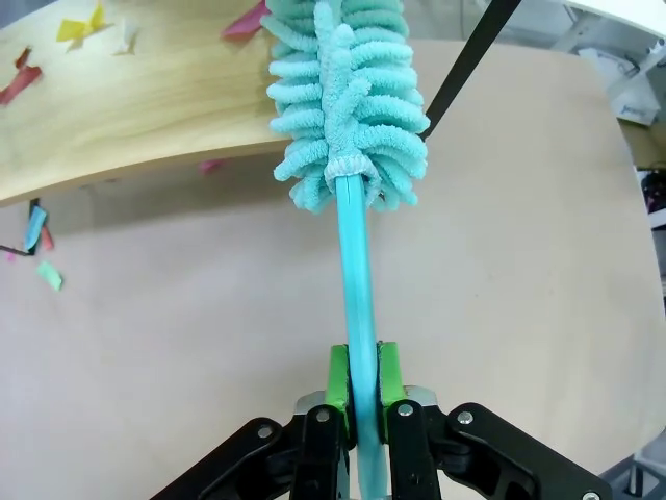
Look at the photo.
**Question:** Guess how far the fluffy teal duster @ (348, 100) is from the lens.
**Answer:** I'd estimate 5 inches.

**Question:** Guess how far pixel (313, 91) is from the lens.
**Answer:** I'd estimate 5 inches.

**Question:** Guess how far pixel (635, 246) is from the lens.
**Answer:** I'd estimate 16 inches.

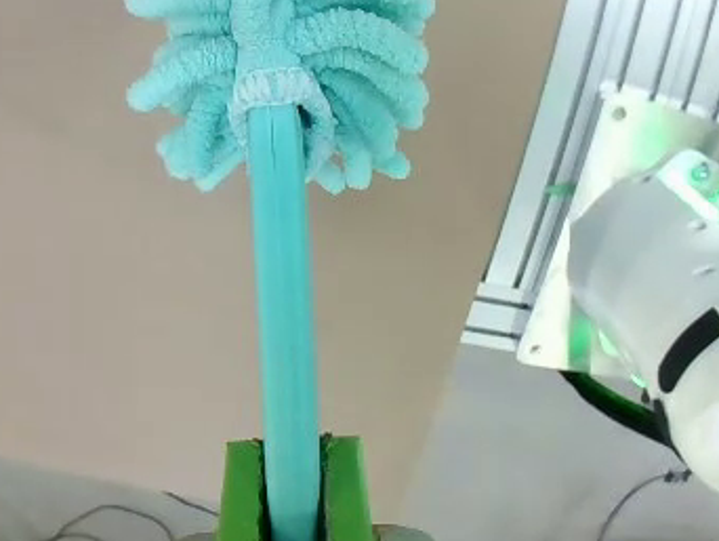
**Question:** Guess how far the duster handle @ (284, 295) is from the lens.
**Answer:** I'd estimate 5 inches.

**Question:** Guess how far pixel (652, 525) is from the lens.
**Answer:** I'd estimate 70 inches.

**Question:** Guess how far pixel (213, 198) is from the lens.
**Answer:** I'd estimate 17 inches.

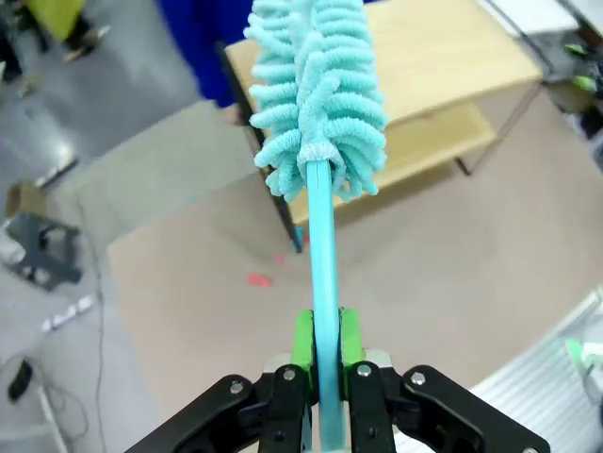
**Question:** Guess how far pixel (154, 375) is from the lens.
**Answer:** I'd estimate 24 inches.

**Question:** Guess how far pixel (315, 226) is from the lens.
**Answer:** I'd estimate 5 inches.

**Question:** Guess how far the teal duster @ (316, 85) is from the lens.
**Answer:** I'd estimate 5 inches.

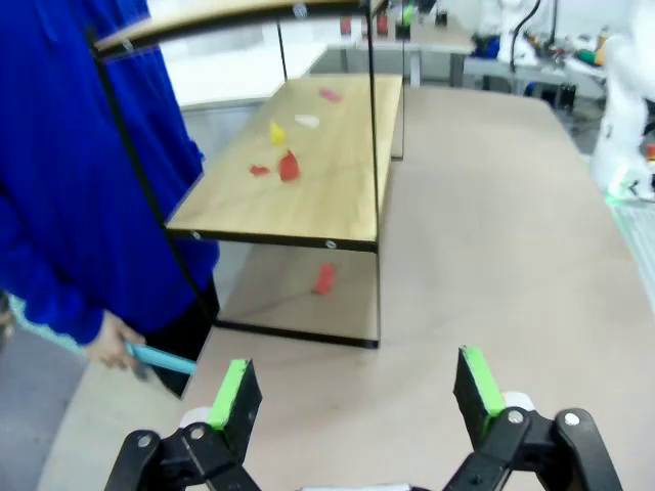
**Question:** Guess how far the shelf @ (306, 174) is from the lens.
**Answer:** I'd estimate 14 inches.

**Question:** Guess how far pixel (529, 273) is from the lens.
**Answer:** I'd estimate 18 inches.

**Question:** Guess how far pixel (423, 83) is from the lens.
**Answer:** I'd estimate 130 inches.

